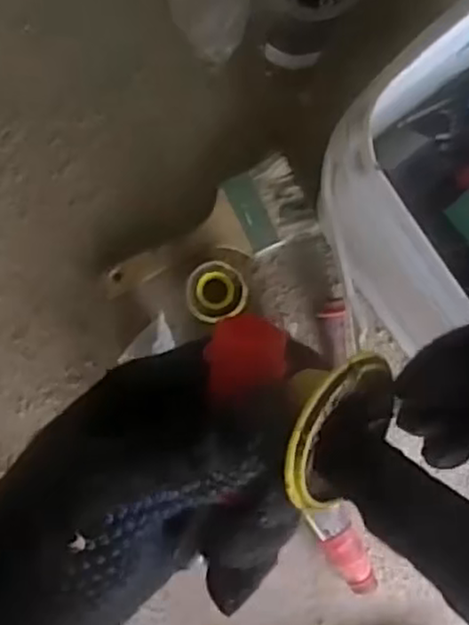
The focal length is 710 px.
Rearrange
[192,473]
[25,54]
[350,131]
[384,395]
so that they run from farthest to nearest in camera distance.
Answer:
[25,54] > [350,131] > [384,395] > [192,473]

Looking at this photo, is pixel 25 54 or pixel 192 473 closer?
pixel 192 473

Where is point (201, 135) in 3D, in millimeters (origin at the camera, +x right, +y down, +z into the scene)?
(-30, -156, 631)

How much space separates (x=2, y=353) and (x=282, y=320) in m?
0.253

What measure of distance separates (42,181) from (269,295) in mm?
227

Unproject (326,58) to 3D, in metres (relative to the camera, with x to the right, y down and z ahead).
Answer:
(0.080, -0.222, 0.631)

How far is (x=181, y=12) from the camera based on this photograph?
0.585 meters

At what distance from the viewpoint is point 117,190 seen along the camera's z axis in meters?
0.634

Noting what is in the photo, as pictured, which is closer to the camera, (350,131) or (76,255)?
(350,131)

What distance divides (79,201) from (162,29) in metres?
0.166

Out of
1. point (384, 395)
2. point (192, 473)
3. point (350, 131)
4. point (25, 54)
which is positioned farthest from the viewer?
point (25, 54)

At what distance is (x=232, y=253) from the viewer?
640mm

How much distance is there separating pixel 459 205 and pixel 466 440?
0.366m

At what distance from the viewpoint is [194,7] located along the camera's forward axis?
1.870ft

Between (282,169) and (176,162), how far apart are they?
0.309 ft

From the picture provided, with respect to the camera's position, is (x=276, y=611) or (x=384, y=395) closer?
(x=384, y=395)

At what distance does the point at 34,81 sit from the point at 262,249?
25.1cm

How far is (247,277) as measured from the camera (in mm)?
650

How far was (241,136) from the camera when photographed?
2.075 feet

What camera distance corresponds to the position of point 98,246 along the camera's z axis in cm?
63.1

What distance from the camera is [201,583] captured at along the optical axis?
2.141 feet

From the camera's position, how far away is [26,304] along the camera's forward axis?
2.067ft

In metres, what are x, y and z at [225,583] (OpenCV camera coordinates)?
(-0.003, 0.100, 0.257)
